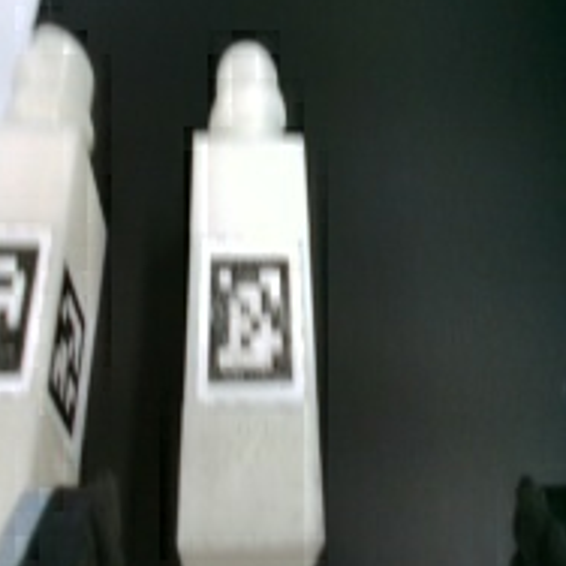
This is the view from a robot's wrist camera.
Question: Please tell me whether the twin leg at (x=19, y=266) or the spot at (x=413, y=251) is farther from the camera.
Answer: The spot at (x=413, y=251)

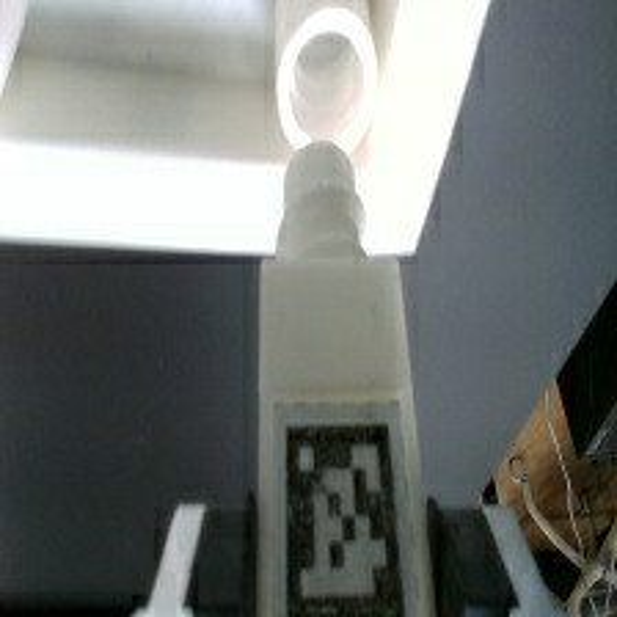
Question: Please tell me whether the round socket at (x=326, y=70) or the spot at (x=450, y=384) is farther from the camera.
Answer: The spot at (x=450, y=384)

